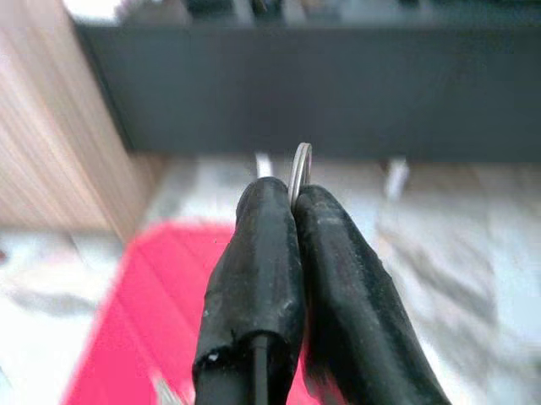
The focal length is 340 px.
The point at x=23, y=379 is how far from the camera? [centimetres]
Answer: 76.4 cm
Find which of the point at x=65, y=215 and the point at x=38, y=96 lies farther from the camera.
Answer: the point at x=65, y=215
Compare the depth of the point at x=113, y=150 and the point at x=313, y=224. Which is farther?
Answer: the point at x=113, y=150
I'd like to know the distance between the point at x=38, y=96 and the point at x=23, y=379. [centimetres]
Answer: 62.4 cm
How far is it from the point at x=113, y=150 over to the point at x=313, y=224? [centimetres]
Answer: 90.7 cm
